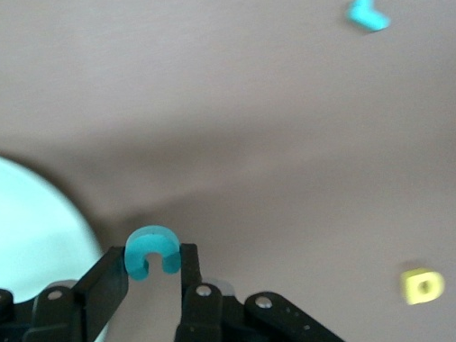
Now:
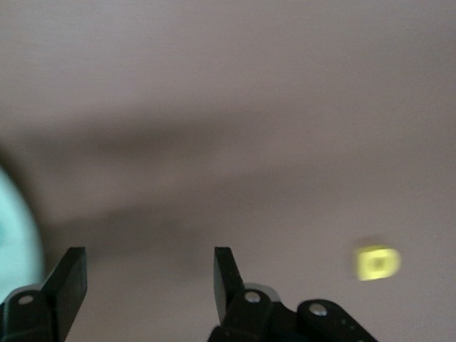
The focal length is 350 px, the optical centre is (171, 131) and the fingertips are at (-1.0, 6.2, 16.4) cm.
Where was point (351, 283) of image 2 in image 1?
[399, 307]
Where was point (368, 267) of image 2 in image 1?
[414, 291]
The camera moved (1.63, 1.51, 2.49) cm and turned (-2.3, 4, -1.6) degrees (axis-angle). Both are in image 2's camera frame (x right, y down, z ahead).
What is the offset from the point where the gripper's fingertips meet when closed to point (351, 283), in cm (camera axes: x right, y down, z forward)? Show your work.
Match in image 1: (399, 307)
Lens distortion: small
With the camera's turn undone = (399, 307) rotated by (2.3, -4, 1.6) degrees = (357, 289)
Parallax in x = 357 - 351 = 6 px, too small to triangulate
Depth by eye ≈ 26.2 cm
Right of the camera ≈ 13.6 cm
Down from the camera ≈ 11.5 cm
Offset = (right, down, depth) - fingertips = (13.6, 11.5, 26.2) - (-1.0, 6.2, 16.4) = (14.6, 5.3, 9.8) cm
Between the fingers? no
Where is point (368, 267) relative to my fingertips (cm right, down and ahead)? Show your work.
Match in image 1: (414, 291)
Lens distortion: small
With the camera's turn undone = (414, 291) rotated by (2.3, -4, 1.6) degrees = (372, 274)
Parallax in y = 274 - 267 = 7 px, too small to triangulate
Depth by eye ≈ 25.7 cm
Right of the camera ≈ 14.6 cm
Down from the camera ≈ 10.1 cm
Offset = (right, down, depth) - fingertips = (14.6, 10.1, 25.7) - (-1.0, 6.2, 16.4) = (15.6, 3.9, 9.3) cm
Between the fingers? no
